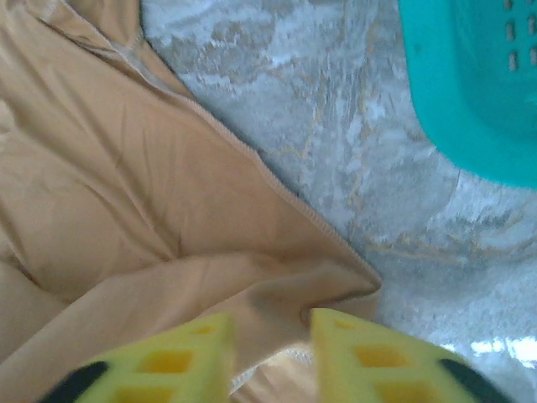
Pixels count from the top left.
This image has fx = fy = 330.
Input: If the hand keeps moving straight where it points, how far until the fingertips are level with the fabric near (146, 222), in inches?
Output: 7.3 in
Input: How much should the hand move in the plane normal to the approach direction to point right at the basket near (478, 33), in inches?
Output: 4.3 in right; 3.1 in up
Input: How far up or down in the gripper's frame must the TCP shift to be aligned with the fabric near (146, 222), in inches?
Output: 2.7 in down
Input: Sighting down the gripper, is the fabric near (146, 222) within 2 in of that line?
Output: no
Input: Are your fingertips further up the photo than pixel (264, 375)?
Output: yes
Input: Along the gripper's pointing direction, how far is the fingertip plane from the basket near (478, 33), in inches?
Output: 4.8 in
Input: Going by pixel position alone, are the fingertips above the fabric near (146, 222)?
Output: no
